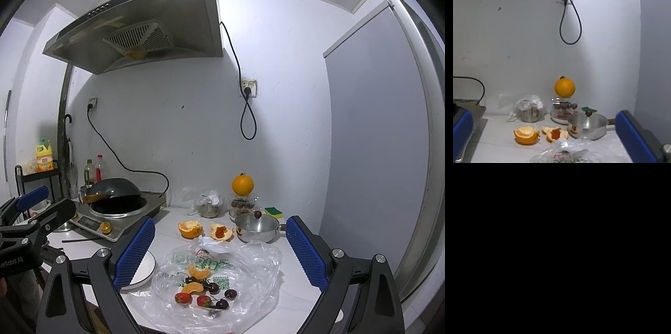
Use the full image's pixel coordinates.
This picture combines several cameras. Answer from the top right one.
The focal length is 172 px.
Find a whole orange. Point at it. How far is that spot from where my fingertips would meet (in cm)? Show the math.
Where the fingertips would meet: at (542, 108), depth ≈ 13.1 cm
Whole orange: at (564, 88), depth ≈ 74.8 cm
Forward = object depth - fingertip depth = 74.8 - 13.1 = 61.7 cm
Right of the fingertips ≈ 9.6 cm
Down from the fingertips ≈ 7.4 cm
Straight-line distance = √(forward² + right² + down²) = √(61.7² + 9.6² + 7.4²) = 62.9 cm
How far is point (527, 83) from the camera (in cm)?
86.5
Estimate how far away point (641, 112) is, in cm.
73.6
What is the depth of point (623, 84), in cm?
99.5
